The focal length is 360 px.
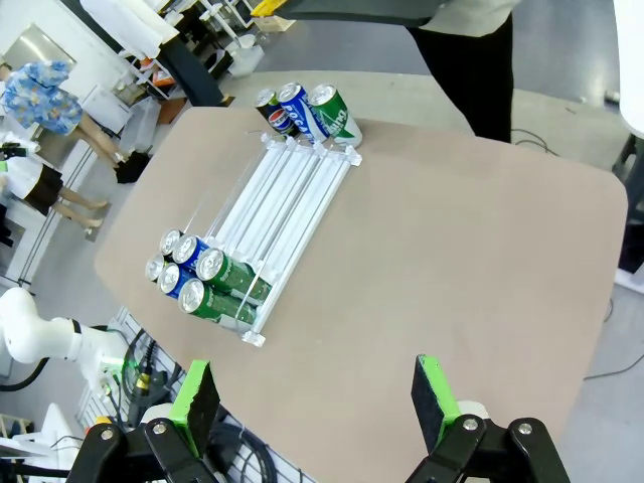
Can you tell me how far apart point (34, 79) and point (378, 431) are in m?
2.952

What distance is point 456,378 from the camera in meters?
0.438

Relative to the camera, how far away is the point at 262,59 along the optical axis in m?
2.753

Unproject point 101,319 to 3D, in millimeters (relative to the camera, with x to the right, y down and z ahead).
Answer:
(-1649, 510, 2344)

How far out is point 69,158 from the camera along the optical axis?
344.5 cm

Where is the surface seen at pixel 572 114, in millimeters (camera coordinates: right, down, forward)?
(1205, -661, 1400)

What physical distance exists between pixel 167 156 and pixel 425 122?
4.268 ft

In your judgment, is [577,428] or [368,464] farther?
[577,428]

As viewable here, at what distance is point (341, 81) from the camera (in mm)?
2173

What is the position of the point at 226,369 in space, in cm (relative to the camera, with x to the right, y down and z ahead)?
(-16.8, 20.7, 60.1)

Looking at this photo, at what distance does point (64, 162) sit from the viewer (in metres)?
3.466

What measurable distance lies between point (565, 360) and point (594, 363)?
3.278 ft

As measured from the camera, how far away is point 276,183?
0.717 m

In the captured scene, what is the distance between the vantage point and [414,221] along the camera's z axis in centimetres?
55.6

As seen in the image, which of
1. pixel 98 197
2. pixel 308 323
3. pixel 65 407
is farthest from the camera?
pixel 98 197

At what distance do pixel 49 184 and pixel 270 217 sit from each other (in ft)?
9.028

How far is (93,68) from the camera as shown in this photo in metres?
3.177

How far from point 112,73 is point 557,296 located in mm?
4551

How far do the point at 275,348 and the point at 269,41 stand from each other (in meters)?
3.065

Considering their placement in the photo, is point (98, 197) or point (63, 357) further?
point (98, 197)

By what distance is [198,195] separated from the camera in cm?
83.5

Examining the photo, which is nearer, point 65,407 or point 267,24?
point 65,407

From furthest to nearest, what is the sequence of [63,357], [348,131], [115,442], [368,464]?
1. [63,357]
2. [348,131]
3. [368,464]
4. [115,442]
